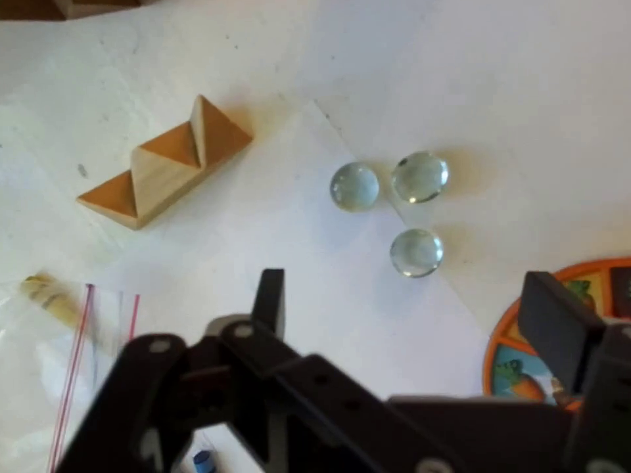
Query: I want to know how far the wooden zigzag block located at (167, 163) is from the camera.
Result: 6.6 in.
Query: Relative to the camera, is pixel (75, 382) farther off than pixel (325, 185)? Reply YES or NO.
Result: YES.
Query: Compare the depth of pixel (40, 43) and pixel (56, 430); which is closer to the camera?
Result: Pixel (40, 43).
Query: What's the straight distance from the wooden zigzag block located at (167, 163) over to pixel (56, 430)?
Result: 6.0 in.
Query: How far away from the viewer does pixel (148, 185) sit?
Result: 6.8 in.
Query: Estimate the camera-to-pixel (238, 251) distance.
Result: 7.7 in.
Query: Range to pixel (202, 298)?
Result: 8.0 in.
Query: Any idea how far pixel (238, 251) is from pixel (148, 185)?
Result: 1.7 in.
